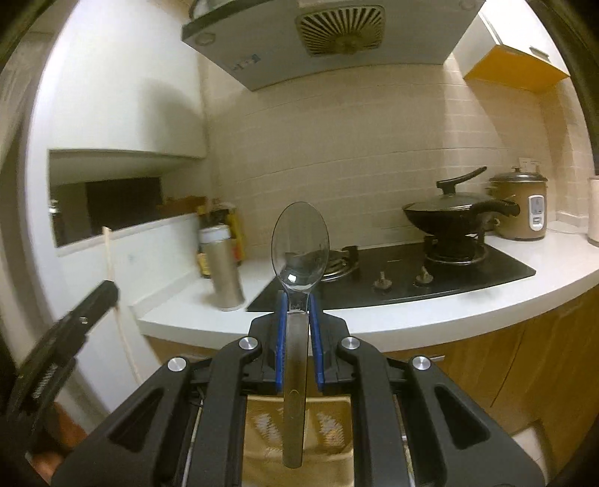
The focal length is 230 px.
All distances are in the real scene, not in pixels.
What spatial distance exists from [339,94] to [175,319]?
980mm

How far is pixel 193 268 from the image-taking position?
828mm

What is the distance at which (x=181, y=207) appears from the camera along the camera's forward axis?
85.5cm

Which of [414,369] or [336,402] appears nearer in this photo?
[414,369]

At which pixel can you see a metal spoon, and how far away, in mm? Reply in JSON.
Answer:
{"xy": [300, 247], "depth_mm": 136}

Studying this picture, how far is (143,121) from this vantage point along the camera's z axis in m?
0.581

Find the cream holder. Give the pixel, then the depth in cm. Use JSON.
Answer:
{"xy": [262, 431], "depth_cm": 22.2}

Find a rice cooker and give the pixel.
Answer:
(525,210)

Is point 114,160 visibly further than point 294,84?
No

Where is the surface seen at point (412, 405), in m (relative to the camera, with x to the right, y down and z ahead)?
(0.036, 0.051, 0.053)

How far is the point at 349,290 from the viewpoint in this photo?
0.518 m

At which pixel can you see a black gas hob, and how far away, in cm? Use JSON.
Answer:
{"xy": [412, 277], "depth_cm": 50.6}

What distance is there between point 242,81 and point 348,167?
1.868ft

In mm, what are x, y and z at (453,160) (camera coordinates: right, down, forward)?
(636, -341, 740)

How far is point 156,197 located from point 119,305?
2.405 feet

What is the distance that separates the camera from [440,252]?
57.5 centimetres

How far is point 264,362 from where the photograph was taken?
6.9 cm

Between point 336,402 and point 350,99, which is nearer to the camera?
point 336,402

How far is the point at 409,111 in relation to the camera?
2.430 feet

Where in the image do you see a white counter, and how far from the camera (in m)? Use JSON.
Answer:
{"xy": [449, 311], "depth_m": 0.341}

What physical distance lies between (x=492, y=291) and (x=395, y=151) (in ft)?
2.123

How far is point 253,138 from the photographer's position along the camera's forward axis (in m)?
0.917

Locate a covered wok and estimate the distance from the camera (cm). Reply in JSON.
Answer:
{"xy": [457, 214], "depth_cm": 45.8}
